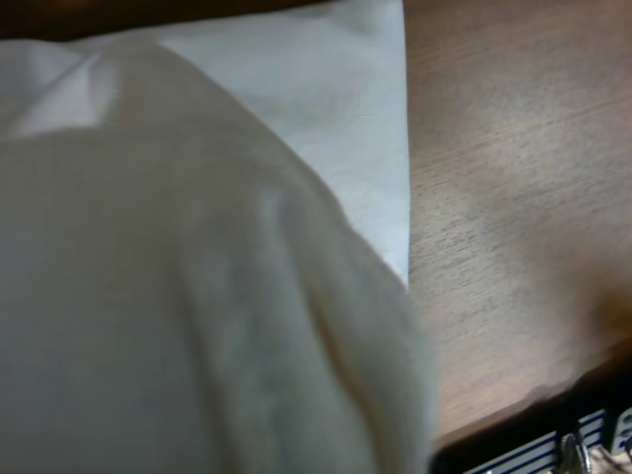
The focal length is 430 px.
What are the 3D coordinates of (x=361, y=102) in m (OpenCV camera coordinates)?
(0.019, -0.056, 0.178)

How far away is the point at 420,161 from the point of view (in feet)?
0.691

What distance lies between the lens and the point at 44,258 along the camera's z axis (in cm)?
17.9

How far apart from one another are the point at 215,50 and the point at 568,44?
167mm

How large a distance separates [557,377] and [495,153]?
8.21 inches

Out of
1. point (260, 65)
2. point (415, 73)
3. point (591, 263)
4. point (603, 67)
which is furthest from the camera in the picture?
point (591, 263)

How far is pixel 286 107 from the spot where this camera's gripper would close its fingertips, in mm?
113

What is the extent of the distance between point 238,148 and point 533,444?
0.335 meters

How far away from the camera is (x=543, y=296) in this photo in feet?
0.915

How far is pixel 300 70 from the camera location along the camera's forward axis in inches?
6.43

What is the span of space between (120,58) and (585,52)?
0.210 metres

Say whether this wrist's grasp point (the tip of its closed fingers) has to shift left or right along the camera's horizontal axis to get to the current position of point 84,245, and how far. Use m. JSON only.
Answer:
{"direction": "left", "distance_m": 0.098}

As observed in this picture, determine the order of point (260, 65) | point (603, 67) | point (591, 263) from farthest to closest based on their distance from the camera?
point (591, 263) → point (603, 67) → point (260, 65)

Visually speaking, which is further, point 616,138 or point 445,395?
point 445,395

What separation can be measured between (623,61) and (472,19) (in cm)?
9.3

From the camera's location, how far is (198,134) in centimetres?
17.0

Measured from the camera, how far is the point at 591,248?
0.887ft

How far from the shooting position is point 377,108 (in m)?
0.183

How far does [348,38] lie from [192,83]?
62 millimetres

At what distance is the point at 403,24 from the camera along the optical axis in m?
0.174

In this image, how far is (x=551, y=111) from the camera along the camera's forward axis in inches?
8.53

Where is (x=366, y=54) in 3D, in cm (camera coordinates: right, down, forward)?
(2.0, -7.3, 17.0)

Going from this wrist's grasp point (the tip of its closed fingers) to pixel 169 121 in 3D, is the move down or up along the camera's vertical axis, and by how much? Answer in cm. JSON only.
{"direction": "up", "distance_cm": 7.9}

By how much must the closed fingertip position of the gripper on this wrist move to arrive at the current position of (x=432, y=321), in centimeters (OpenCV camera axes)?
(7.1, 1.8, 16.7)

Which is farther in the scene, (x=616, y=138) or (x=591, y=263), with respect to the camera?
(x=591, y=263)

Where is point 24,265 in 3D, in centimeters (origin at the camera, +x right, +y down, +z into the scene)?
(-12.1, 1.2, 17.8)

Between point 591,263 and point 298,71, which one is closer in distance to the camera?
point 298,71
